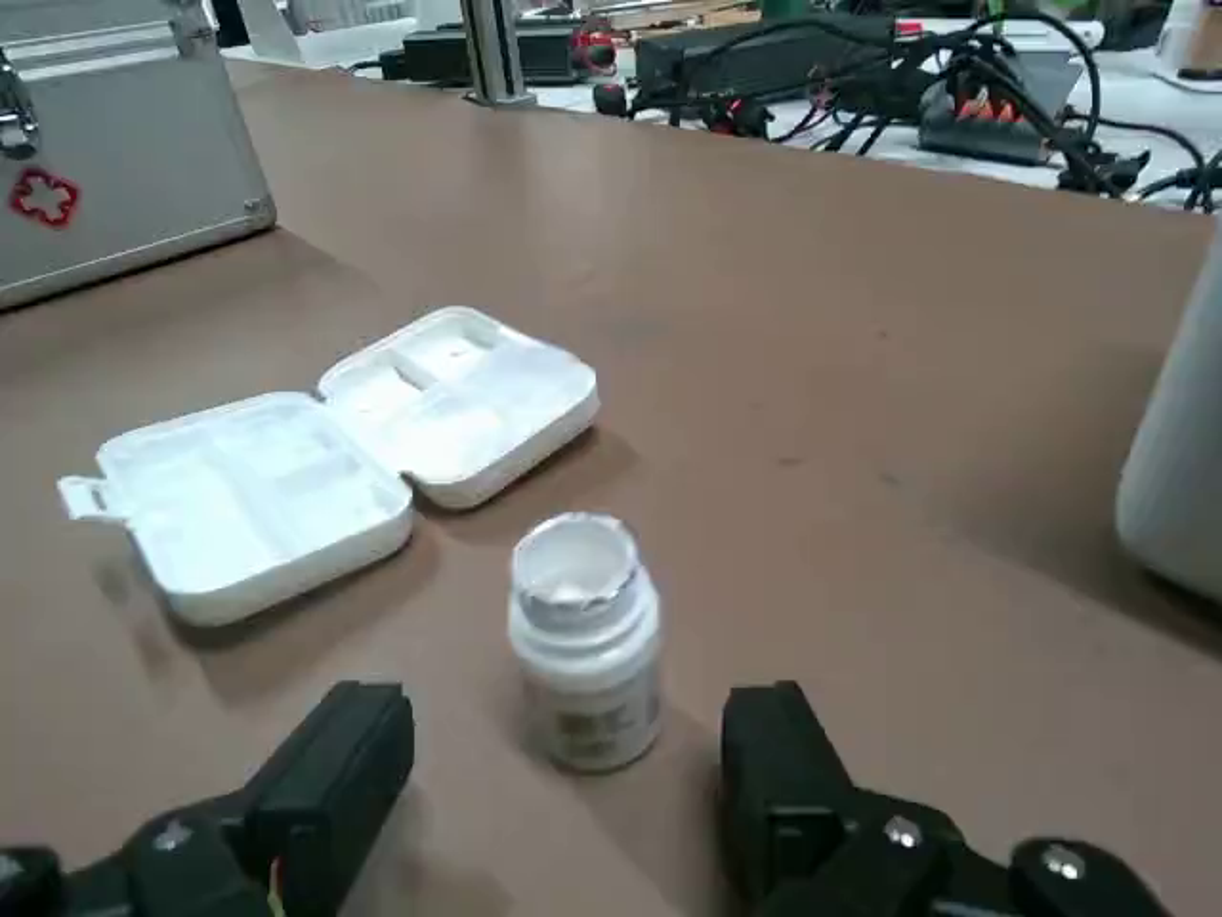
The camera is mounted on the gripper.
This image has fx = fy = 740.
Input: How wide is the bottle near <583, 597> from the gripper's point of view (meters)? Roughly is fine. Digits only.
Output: 0.03
